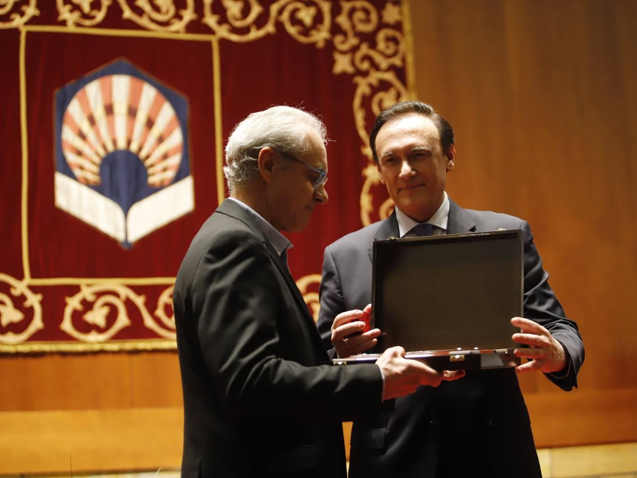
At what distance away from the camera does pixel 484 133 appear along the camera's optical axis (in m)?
3.97

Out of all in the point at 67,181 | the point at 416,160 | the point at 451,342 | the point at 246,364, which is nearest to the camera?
the point at 246,364

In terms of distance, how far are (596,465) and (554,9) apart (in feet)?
8.29

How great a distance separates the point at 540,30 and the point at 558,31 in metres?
0.11

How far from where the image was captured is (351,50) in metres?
3.95

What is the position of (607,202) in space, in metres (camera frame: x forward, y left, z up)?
(4.03, -1.62, 0.21)

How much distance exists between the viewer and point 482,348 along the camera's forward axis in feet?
5.57

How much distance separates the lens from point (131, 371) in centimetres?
349

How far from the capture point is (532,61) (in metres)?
4.07

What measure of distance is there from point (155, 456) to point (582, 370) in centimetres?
224

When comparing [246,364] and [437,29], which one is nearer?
[246,364]

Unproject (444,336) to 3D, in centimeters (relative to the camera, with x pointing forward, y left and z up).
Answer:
(175, -30, -24)

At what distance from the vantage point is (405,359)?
1.50 metres

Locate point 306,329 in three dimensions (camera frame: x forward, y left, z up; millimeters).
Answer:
(1536, 25, -191)

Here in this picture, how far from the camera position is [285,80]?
12.6ft

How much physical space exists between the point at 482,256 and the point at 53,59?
2.68 m

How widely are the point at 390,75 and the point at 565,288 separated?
1.50 meters

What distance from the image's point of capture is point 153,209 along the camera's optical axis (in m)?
3.63

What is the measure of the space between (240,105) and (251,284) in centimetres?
252

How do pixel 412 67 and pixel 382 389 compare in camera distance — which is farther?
pixel 412 67

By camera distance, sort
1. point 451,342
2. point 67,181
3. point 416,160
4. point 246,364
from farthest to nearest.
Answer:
1. point 67,181
2. point 416,160
3. point 451,342
4. point 246,364

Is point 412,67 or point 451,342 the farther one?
point 412,67

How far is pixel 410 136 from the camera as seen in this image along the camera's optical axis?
2.14 metres
